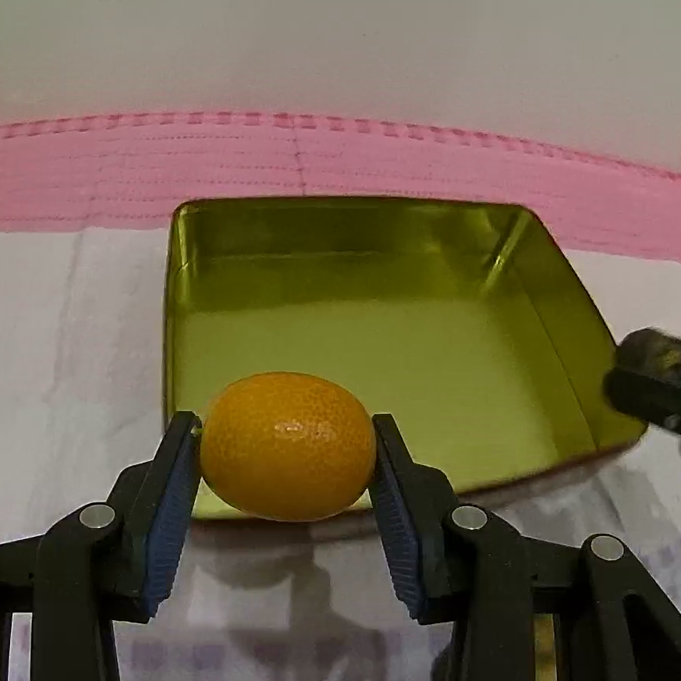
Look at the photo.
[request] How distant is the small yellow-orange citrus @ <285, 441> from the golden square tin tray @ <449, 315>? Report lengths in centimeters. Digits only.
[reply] 22.3
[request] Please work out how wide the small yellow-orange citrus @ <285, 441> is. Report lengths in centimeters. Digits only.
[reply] 3.9
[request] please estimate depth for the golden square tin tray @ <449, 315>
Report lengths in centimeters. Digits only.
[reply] 29.2
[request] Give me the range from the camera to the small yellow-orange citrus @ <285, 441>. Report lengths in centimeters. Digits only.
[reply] 9.7
